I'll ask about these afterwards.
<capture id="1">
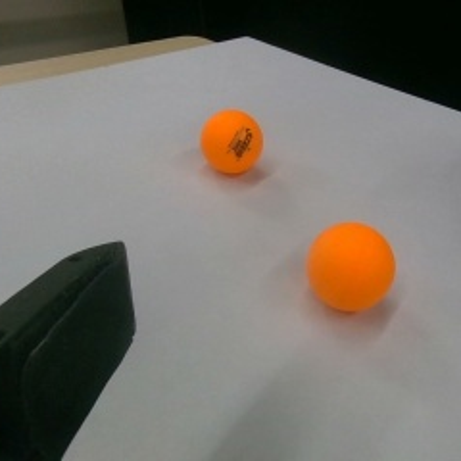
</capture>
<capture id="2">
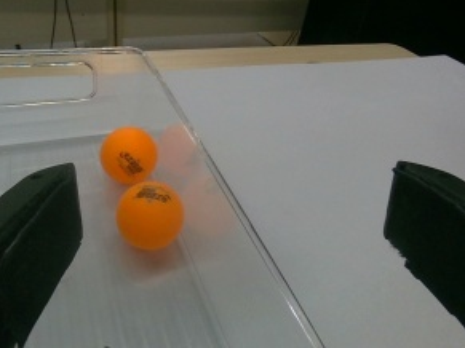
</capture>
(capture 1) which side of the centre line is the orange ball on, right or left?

Right

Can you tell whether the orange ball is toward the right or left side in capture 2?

Left

